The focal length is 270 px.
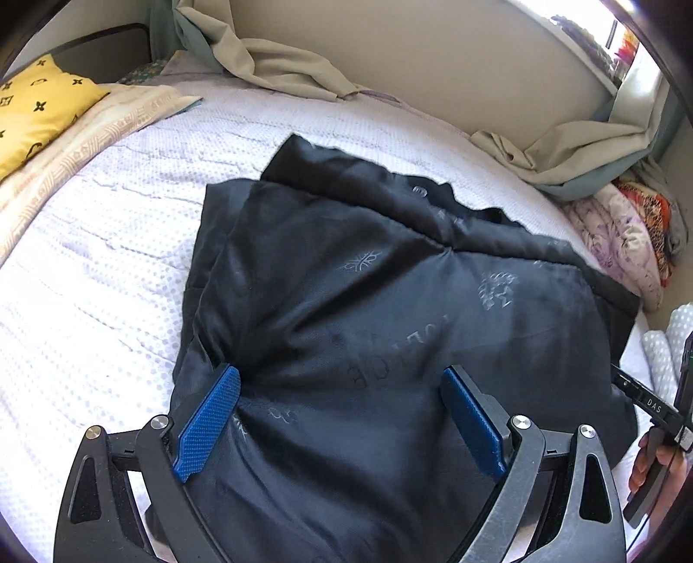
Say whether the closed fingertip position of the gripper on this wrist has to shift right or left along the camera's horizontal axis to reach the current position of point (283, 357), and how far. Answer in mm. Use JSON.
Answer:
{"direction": "left", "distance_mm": 22}

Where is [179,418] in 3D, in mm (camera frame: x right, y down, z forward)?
(-52, 40, 69)

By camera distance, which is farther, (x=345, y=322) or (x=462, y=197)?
(x=462, y=197)

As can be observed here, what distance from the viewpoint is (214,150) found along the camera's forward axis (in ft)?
0.891

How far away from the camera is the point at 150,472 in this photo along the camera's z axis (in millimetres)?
44

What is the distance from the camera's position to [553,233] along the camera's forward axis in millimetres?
408

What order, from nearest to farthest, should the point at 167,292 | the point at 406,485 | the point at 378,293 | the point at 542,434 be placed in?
1. the point at 542,434
2. the point at 406,485
3. the point at 378,293
4. the point at 167,292

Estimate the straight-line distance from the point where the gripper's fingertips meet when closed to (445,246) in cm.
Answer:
8.8

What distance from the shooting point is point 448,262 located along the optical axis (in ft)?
0.448

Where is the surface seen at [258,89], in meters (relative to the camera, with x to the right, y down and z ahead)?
(-0.167, -0.428, 0.417)

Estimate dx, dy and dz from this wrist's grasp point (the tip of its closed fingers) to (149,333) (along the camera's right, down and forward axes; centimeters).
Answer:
(-12.5, -0.9, 1.3)

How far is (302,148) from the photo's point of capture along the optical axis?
0.411 ft

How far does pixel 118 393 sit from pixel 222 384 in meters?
0.094

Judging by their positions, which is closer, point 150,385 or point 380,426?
point 380,426

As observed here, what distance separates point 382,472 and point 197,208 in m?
0.252

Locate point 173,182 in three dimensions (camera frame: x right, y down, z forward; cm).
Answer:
(-17.7, -12.1, 22.9)

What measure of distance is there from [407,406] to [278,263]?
0.084 metres

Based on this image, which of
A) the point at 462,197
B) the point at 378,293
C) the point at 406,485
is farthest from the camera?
the point at 462,197

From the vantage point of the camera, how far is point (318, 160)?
0.125 metres

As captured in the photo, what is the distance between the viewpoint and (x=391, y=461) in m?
0.092

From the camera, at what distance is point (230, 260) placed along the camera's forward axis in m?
0.117

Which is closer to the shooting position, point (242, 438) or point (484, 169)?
point (242, 438)

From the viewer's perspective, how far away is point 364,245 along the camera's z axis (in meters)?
0.121

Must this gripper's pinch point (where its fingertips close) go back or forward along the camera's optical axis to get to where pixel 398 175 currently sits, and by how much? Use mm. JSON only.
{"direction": "forward", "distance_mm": 125}

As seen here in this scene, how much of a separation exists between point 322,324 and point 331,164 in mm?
80

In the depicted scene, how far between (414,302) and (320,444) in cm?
7.5

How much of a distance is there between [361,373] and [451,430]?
48 millimetres
